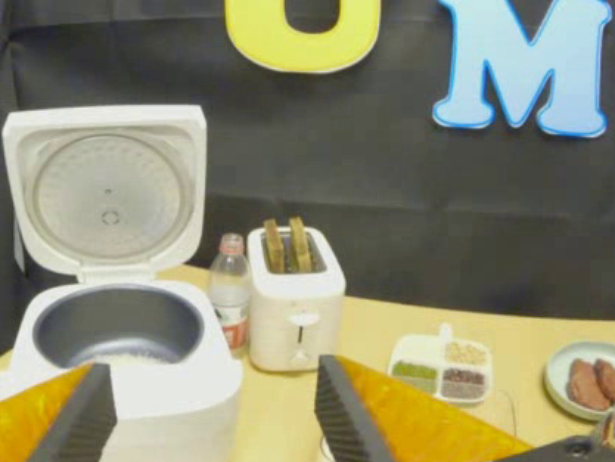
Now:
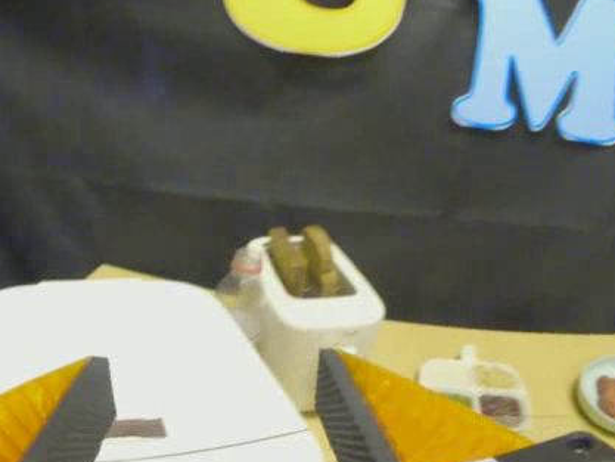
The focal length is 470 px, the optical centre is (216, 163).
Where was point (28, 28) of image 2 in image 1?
[75, 59]
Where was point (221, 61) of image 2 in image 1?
[232, 81]
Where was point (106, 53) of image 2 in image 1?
[136, 77]
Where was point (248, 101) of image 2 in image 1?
[247, 108]
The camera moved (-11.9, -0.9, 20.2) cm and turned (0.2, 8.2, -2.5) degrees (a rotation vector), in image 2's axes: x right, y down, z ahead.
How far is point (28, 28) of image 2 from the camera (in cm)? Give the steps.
Same point in image 1: (75, 59)
Lens distortion: too large to triangulate
Depth by eye ≈ 77.1 cm
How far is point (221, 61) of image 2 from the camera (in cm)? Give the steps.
Same point in image 1: (232, 81)
Lens distortion: too large to triangulate
Depth by eye ≈ 73.9 cm
